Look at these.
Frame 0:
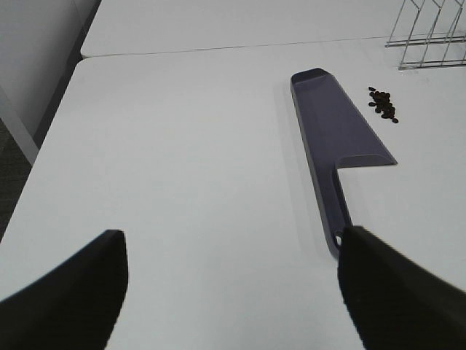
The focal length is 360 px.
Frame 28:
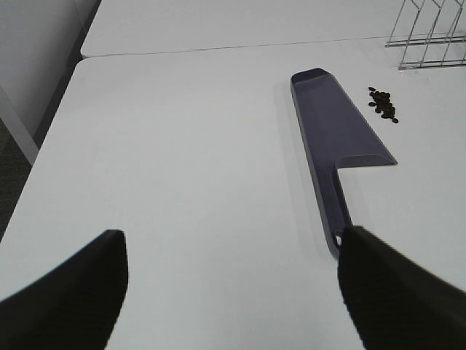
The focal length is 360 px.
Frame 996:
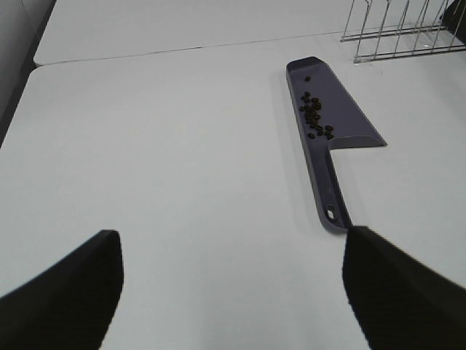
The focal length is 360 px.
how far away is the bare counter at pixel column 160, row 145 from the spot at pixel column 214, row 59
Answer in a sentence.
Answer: The spot at pixel column 214, row 59 and the bare counter at pixel column 160, row 145 sit about 227 millimeters from each other.
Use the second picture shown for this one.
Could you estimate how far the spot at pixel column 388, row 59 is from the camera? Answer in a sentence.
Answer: Measured from the camera, the spot at pixel column 388, row 59 is 638 millimeters away.
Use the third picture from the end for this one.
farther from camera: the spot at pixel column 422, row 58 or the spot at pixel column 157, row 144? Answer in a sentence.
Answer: Measured from the camera, the farther of the spot at pixel column 422, row 58 and the spot at pixel column 157, row 144 is the spot at pixel column 422, row 58.
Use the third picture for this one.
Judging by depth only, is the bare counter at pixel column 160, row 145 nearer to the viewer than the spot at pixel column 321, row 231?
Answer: No.
